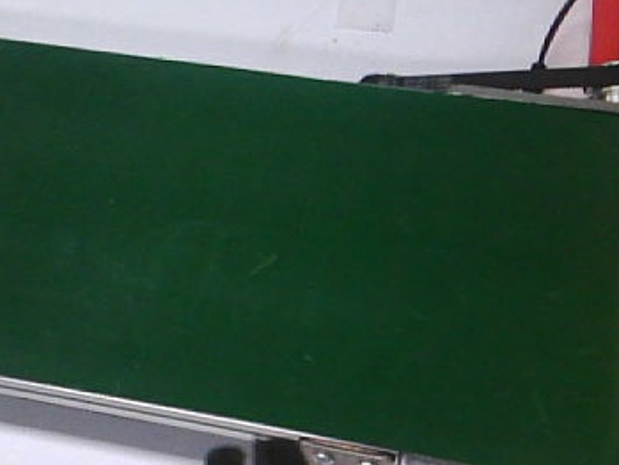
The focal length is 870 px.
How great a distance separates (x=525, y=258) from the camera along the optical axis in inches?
12.85

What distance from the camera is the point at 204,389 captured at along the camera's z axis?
30.3 centimetres

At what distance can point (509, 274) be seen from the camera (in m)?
0.324

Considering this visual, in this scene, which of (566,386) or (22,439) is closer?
(566,386)

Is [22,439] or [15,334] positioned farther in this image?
[22,439]

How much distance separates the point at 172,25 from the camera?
47.1 cm

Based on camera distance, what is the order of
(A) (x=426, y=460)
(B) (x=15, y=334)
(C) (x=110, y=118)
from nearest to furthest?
1. (A) (x=426, y=460)
2. (B) (x=15, y=334)
3. (C) (x=110, y=118)

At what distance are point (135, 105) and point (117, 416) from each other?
12.9 centimetres

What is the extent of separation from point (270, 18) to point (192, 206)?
0.563 ft

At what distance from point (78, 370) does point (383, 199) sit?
0.131 meters

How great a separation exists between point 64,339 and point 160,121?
0.099 meters

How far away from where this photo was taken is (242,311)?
1.038 ft

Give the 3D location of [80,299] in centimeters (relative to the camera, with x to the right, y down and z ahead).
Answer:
(-8.5, 2.5, 31.8)

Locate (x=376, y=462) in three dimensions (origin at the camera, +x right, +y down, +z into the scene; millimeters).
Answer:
(23, 78, 294)

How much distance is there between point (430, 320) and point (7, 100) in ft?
0.640

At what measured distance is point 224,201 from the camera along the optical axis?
0.338 metres

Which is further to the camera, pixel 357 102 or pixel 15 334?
pixel 357 102

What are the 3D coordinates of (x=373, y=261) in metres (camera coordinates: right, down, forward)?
(0.024, 0.011, 0.326)

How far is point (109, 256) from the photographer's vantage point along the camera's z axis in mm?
327

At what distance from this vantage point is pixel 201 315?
0.316m

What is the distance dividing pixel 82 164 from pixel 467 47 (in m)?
0.217

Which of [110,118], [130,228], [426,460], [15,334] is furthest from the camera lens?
[110,118]

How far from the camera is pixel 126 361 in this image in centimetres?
30.7
